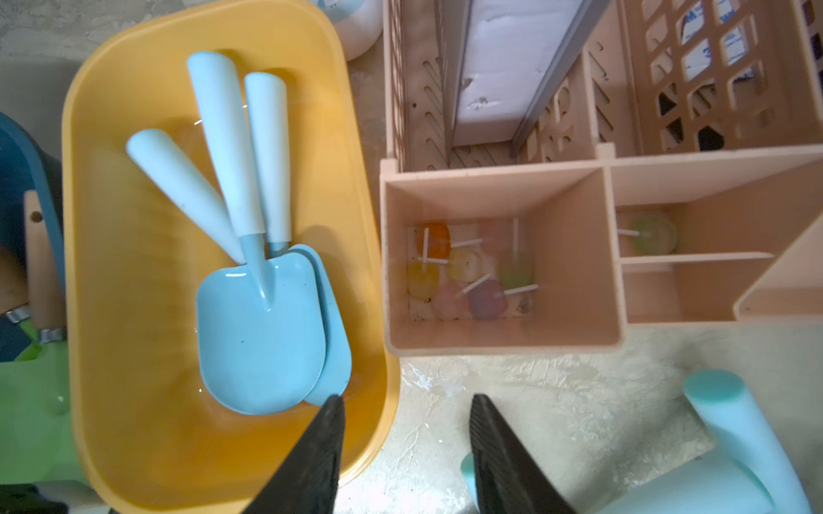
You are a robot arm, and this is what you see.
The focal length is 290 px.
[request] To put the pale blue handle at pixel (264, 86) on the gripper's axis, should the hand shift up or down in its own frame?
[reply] Go up.
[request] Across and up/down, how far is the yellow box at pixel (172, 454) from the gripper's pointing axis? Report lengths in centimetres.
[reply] Go 12.9 cm left and 7.4 cm down.
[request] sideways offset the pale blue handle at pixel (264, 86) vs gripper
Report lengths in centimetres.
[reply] 8.9 cm left, more or less.
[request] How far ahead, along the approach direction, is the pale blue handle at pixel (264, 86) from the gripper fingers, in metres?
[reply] 0.137 m in the pointing direction.
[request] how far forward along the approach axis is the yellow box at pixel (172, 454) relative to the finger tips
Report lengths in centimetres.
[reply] About 3.2 cm along the axis.
